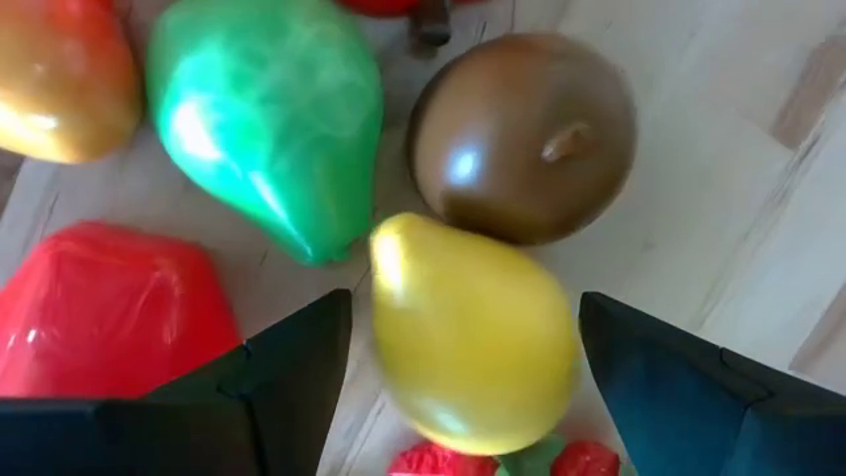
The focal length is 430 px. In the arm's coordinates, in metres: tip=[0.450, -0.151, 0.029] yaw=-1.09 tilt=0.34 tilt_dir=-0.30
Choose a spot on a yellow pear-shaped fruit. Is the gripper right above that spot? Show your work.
Yellow pear-shaped fruit: at (469, 331)
Going straight down, the gripper lands at: (465, 316)
Error right in the picture ≈ -0.008 m
Error up in the picture ≈ 0.006 m (as if seen from straight overhead; perspective puts the point's pixel below the landing spot)
Picture right, in the arm's axes = (cos(yaw), sin(yaw)) = (cos(-1.09), sin(-1.09)) = (0.462, -0.887)
Picture up, in the arm's axes = (-sin(yaw), cos(yaw)) = (0.887, 0.462)
Move = error right · picture right + error up · picture up = -0.008 · (0.462, -0.887) + 0.006 · (0.887, 0.462) = (0.002, 0.010) m
New position = tip + move = (0.450, -0.151) + (0.002, 0.010) = (0.452, -0.141) m
Distance to move = √(0.002² + 0.010²) = 0.010 m
Lined up (within 0.02 m)? 0.010 < 0.02, so yes
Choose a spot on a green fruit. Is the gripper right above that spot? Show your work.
Green fruit: at (271, 119)
Going straight down, the gripper lands at: (465, 316)
Error right in the picture ≈ -0.043 m
Error up in the picture ≈ 0.045 m
Picture right, in the arm's axes = (cos(yaw), sin(yaw)) = (cos(-1.09), sin(-1.09)) = (0.462, -0.887)
Picture up, in the arm's axes = (-sin(yaw), cos(yaw)) = (0.887, 0.462)
Move = error right · picture right + error up · picture up = -0.043 · (0.462, -0.887) + 0.045 · (0.887, 0.462) = (0.020, 0.059) m
New position = tip + move = (0.450, -0.151) + (0.020, 0.059) = (0.470, -0.092) m
Distance to move = √(0.020² + 0.059²) = 0.062 m
Lined up (within 0.02 m)? 0.062 ≥ 0.02, so no
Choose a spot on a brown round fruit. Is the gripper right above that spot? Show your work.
Brown round fruit: at (524, 132)
Going straight down, the gripper lands at: (465, 316)
Error right in the picture ≈ 0.000 m
Error up in the picture ≈ 0.042 m
Picture right, in the arm's axes = (cos(yaw), sin(yaw)) = (cos(-1.09), sin(-1.09)) = (0.462, -0.887)
Picture up, in the arm's axes = (-sin(yaw), cos(yaw)) = (0.887, 0.462)
Move = error right · picture right + error up · picture up = 0.000 · (0.462, -0.887) + 0.042 · (0.887, 0.462) = (0.037, 0.019) m
New position = tip + move = (0.450, -0.151) + (0.037, 0.019) = (0.487, -0.132) m
Distance to move = √(0.037² + 0.019²) = 0.042 m
Lined up (within 0.02 m)? 0.042 ≥ 0.02, so no
